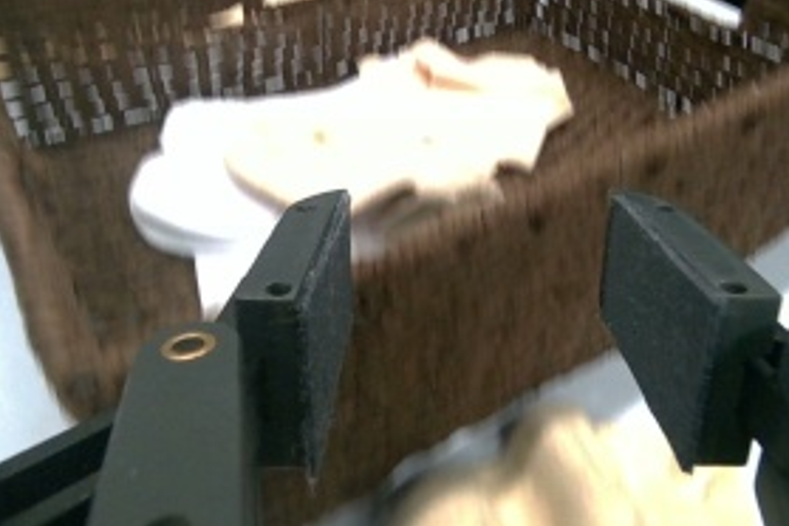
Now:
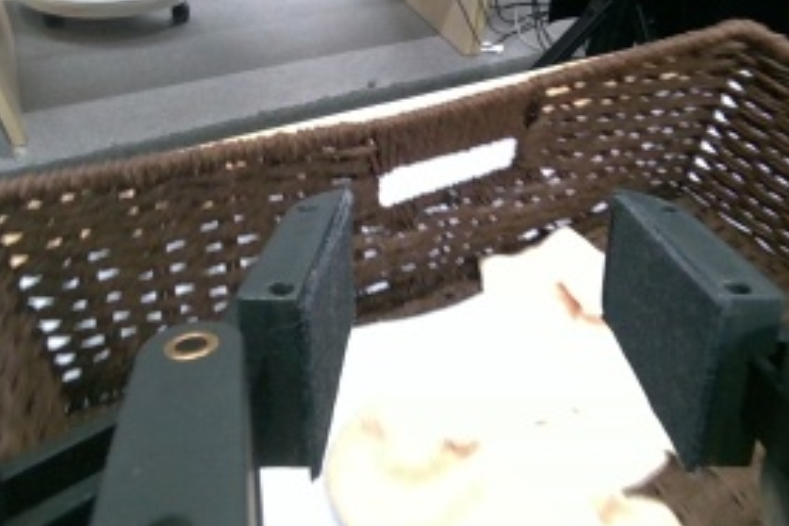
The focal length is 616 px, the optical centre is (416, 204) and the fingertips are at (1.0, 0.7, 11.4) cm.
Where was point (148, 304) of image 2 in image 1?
[78, 61]
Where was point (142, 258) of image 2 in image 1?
[73, 20]
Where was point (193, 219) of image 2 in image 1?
out of view
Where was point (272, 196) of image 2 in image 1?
out of view
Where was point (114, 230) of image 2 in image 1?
out of view
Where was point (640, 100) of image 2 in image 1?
out of view
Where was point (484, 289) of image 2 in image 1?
[360, 77]
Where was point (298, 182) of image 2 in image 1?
out of view
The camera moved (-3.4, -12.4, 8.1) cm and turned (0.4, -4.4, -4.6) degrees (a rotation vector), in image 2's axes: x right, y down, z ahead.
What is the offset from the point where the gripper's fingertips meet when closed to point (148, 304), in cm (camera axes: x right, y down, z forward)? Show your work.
Match in image 1: (78, 61)
Lens distortion: small
Without the rotation = (78, 61) rotated by (-0.4, 4.4, 4.6) degrees = (149, 47)
Shift in y = 47 − 304 = -257 px
Pixels from centre = 47 − 204 = -157 px
Depth = (focal length × move down − pixels from centre × move ahead) / shift = (616 × (-12.4) − (-157) × 8.1) / (-257) = (-7638.4 − (-1271.7)) / (-257) = -6366.7 / (-257) = 24.8 cm
Right of the camera = (x − centre x) × depth / focal length = (148 − 416) × 24.8 / 616 = -10.8 cm
Down from the camera = (y − centre y) × depth / focal length = (304 − 204) × 24.8 / 616 = 4.0 cm
From the fingertips = (right, down, depth) − fingertips = (-10.8, 4.0, 24.8) − (1.0, 0.7, 11.4) = (-11.8, 3.3, 13.4) cm
Would closing now pinch that exact spot? no
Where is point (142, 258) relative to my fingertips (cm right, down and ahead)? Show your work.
Match in image 1: (73, 20)
Lens distortion: small
Without the rotation = (73, 20) rotated by (-0.4, 4.4, 4.6) degrees = (148, 7)
Shift in y = 7 − 258 = -251 px
Pixels from centre = 7 − 204 = -197 px
Depth = (focal length × move down − pixels from centre × move ahead) / shift = (616 × (-12.4) − (-197) × 8.1) / (-251) = (-7638.4 − (-1595.7)) / (-251) = -6042.7 / (-251) = 24.1 cm
Right of the camera = (x − centre x) × depth / focal length = (142 − 416) × 24.1 / 616 = -10.7 cm
Down from the camera = (y − centre y) × depth / focal length = (258 − 204) × 24.1 / 616 = 2.1 cm
From the fingertips = (right, down, depth) − fingertips = (-10.7, 2.1, 24.1) − (1.0, 0.7, 11.4) = (-11.7, 1.4, 12.7) cm
Would closing now pinch that exact spot? no
